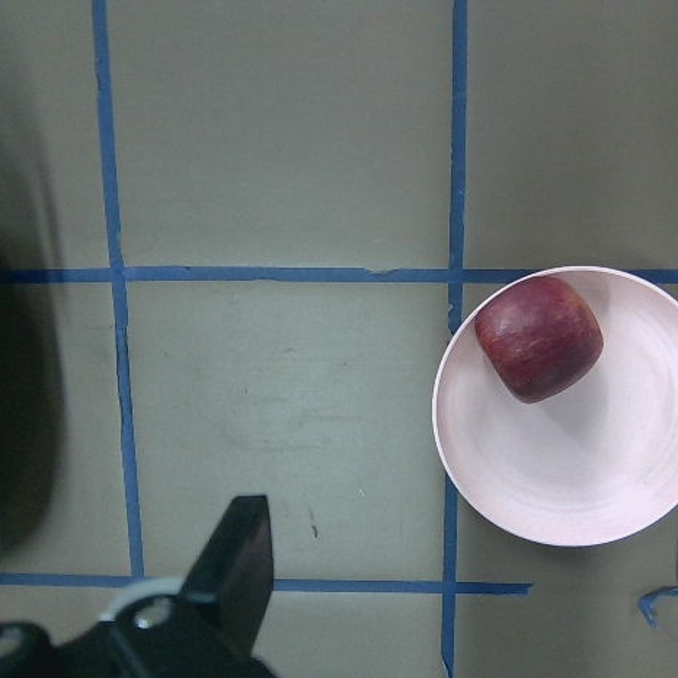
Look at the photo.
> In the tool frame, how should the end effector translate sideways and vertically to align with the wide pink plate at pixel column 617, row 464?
right: 4.7 inches, then down: 4.5 inches
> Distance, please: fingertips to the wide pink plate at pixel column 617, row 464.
14.2 inches
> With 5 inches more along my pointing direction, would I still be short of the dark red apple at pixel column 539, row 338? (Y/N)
Y
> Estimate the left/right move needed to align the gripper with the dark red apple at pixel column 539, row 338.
right: 2.0 inches
